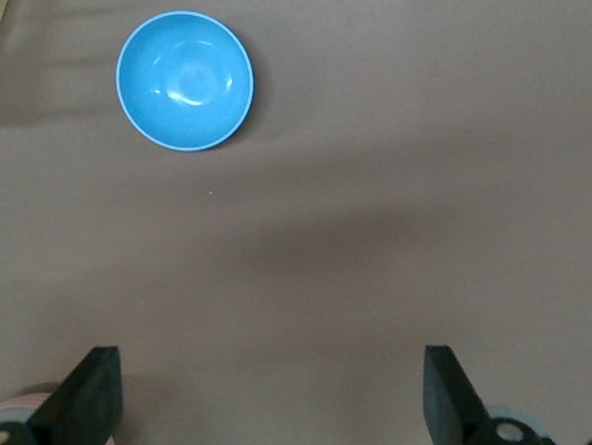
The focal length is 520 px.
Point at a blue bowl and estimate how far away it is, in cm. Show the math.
Pixel: (183, 67)
Edge pixels: (185, 12), (185, 150)
Apparent size = 150 − 12 = 138 px
Actual size ≈ 13.6 cm
Depth = focal length × actual size / apparent size = 520 × 13.6 / 138 = 51.2 cm
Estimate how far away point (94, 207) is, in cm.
58.0
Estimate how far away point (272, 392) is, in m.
0.617
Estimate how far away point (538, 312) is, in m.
0.586
